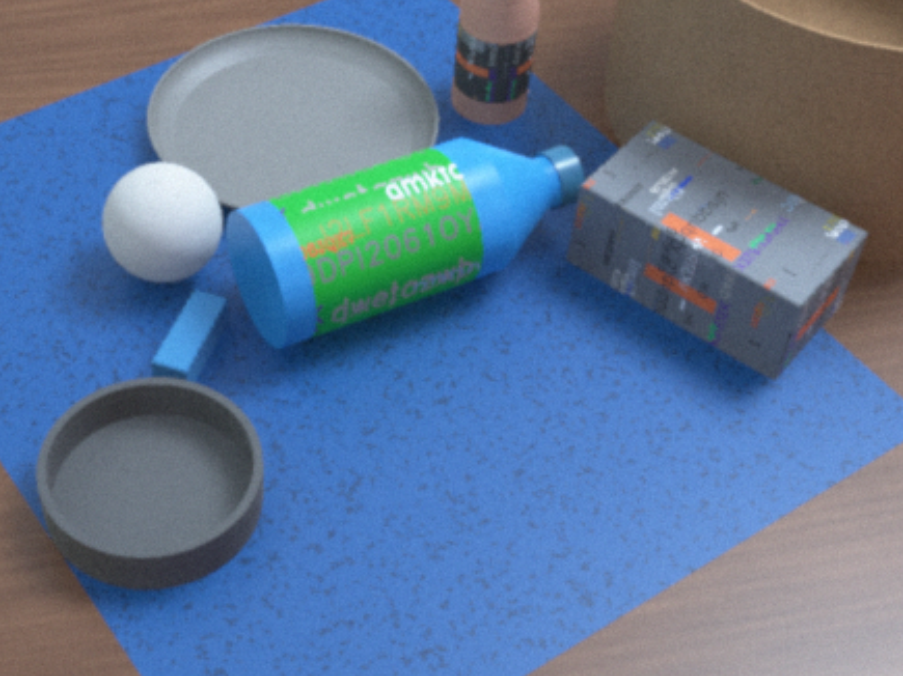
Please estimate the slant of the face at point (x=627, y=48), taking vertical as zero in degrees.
Roughly 2°.
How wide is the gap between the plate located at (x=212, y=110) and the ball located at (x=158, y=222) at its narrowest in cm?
Roughly 1.4 centimetres.
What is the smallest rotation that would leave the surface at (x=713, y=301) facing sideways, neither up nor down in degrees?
Roughly 0°.
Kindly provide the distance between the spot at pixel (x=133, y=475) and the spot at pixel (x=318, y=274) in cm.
Roughly 12.3 centimetres.
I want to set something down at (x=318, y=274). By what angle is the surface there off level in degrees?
Roughly 53°.
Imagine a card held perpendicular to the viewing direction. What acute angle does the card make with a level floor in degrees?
Roughly 42°.
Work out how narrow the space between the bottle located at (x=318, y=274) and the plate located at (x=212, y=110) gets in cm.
Roughly 1.3 centimetres.
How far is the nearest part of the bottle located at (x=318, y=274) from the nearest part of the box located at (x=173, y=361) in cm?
Roughly 1.0 centimetres.
